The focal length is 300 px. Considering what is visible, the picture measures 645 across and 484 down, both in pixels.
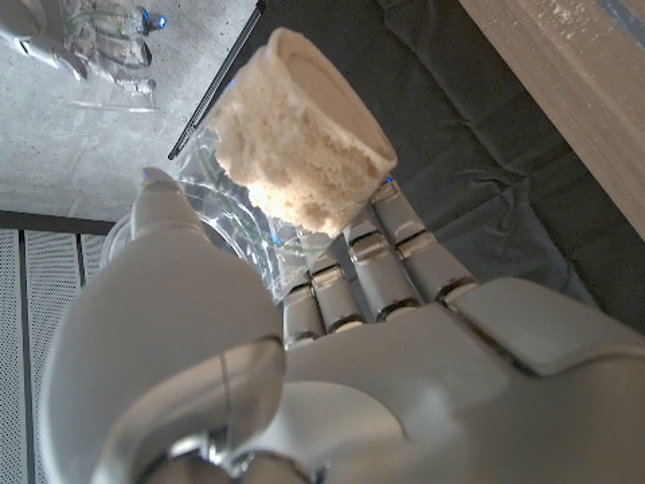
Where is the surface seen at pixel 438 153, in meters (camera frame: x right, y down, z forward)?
(0.193, -0.136, 0.530)

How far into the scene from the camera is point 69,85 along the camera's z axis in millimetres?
862

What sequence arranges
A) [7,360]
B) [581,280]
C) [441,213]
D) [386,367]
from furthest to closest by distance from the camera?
[7,360] > [441,213] > [581,280] > [386,367]

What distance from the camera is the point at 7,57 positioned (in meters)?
0.746

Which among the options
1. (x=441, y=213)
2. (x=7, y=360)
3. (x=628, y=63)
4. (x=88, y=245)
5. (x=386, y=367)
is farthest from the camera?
(x=88, y=245)

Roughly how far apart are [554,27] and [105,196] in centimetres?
157.1

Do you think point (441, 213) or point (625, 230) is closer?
point (625, 230)

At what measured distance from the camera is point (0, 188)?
1.049 metres

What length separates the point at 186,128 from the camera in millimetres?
1111

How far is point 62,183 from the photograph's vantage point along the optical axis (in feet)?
3.743

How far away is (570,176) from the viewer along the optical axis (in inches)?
16.94

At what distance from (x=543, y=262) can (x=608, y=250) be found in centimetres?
6.3

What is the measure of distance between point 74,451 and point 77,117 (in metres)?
1.283

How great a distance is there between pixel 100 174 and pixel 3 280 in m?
0.513

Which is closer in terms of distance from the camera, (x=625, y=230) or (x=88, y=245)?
(x=625, y=230)

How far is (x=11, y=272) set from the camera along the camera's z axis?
1065mm

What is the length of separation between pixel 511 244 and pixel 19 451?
1.445m

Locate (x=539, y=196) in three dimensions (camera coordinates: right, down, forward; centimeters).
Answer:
(29.8, -5.6, 44.6)

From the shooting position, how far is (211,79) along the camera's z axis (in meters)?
1.051

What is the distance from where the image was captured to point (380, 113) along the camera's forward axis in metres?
0.603

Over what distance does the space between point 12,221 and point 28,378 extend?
0.614m

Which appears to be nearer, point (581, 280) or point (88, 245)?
point (581, 280)

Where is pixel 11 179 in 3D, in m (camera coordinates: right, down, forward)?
(-1.182, -0.218, 1.035)
